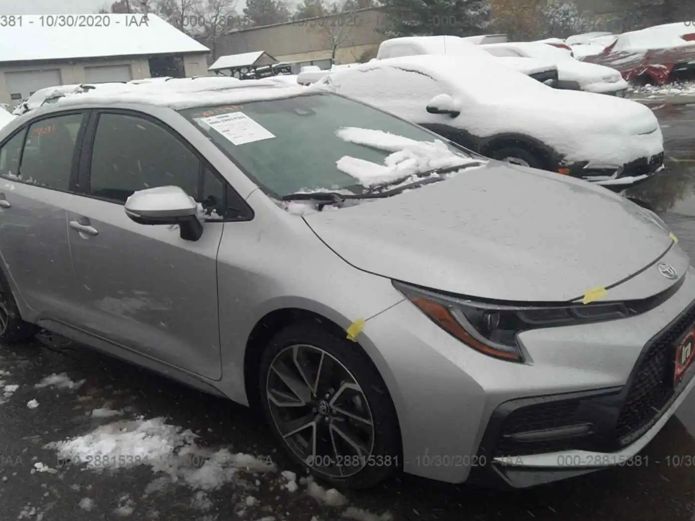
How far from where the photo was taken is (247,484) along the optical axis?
2.87 m

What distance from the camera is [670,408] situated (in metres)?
2.66

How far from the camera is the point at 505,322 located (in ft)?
7.75

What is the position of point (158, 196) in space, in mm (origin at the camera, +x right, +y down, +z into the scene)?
(-794, -270, 2841)

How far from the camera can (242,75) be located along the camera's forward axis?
30804mm

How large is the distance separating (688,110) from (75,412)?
15139mm

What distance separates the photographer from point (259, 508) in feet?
8.89

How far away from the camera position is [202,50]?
43.6 meters

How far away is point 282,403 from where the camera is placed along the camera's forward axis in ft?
9.31

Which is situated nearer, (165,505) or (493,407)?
(493,407)

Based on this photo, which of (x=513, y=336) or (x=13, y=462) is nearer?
(x=513, y=336)

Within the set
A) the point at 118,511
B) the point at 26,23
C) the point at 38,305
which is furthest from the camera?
the point at 26,23

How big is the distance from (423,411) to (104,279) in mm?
1861

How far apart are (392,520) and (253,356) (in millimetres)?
865

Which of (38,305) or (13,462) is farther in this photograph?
(38,305)

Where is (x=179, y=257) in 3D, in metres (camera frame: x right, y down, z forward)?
(-0.75, -0.01, 3.01)

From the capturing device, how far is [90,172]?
354cm

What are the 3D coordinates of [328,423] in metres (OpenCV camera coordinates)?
(-0.08, 0.65, 2.71)

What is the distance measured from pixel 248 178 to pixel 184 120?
520 millimetres

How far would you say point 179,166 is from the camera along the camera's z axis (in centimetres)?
316

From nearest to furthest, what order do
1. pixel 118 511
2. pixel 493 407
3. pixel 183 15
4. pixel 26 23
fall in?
pixel 493 407, pixel 118 511, pixel 26 23, pixel 183 15

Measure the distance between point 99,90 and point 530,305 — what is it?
3386 mm

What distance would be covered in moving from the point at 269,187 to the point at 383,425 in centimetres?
113
